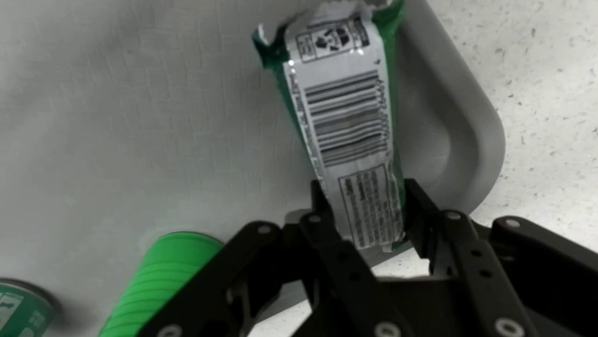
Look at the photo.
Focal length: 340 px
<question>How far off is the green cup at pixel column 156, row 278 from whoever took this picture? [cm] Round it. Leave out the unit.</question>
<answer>19</answer>
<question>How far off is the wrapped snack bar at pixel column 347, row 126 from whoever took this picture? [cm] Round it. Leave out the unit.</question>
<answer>12</answer>
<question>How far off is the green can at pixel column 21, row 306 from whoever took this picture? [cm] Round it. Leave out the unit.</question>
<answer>24</answer>
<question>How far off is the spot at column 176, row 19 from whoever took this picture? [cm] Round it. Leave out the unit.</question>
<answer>14</answer>
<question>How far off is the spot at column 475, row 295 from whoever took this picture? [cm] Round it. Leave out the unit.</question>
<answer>8</answer>
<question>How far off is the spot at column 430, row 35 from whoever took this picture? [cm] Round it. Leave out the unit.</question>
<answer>13</answer>
